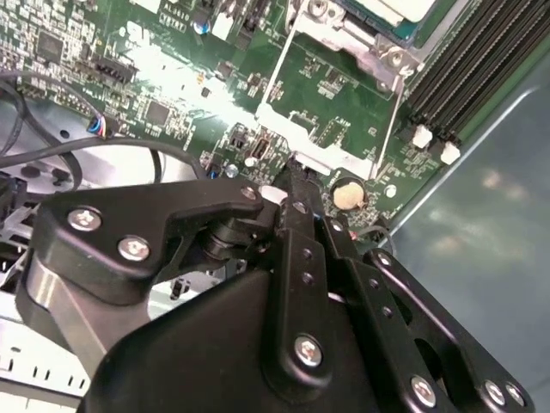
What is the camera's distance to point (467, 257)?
19.2cm

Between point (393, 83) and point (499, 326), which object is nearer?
point (393, 83)

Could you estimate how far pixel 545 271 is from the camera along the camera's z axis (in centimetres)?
18.8

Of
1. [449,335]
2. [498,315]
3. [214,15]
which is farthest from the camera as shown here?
[498,315]

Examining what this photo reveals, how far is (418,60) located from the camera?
0.556 ft

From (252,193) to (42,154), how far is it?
13.4 cm

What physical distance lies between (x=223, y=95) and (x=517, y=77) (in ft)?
0.51

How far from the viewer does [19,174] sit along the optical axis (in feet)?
0.71

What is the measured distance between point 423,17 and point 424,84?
0.108 feet

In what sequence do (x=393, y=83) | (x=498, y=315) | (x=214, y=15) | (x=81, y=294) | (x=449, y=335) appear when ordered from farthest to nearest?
(x=498, y=315)
(x=393, y=83)
(x=214, y=15)
(x=449, y=335)
(x=81, y=294)

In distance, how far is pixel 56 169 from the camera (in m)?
0.22

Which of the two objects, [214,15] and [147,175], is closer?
[214,15]

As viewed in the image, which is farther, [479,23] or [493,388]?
[479,23]

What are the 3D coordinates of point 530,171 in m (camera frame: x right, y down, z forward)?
(0.120, -0.015, 0.157)

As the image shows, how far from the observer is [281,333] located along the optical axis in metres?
0.06

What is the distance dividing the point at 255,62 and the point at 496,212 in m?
0.14

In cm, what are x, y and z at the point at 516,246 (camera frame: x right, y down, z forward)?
(13.0, 2.2, 18.0)

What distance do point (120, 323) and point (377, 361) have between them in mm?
53

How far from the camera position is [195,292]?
0.495 ft

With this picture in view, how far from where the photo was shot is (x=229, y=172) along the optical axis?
208 millimetres

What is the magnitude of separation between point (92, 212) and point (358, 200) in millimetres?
170

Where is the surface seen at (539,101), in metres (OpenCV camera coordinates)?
(0.131, -0.051, 0.166)

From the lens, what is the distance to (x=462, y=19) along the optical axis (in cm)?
16.0
